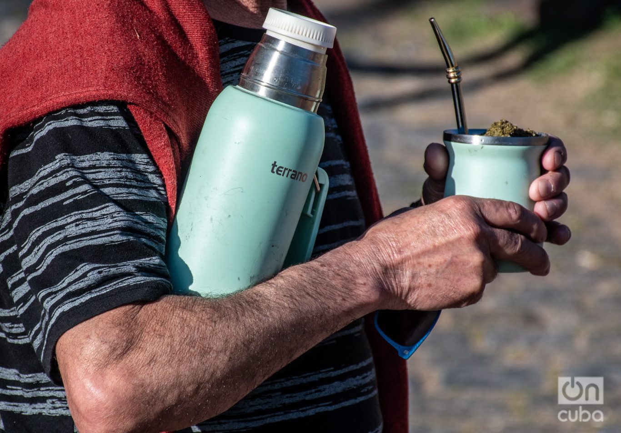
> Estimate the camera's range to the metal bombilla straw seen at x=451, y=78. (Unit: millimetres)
approximately 888 millimetres
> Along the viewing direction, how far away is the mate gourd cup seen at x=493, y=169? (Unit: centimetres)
approximately 84.3 centimetres
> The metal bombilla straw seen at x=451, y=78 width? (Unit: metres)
approximately 0.010 metres
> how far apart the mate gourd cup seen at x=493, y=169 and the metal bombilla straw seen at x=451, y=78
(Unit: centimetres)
approximately 9.6 centimetres
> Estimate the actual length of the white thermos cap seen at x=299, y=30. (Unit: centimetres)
approximately 5.2 centimetres
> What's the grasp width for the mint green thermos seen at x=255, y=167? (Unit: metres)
approximately 0.098 metres
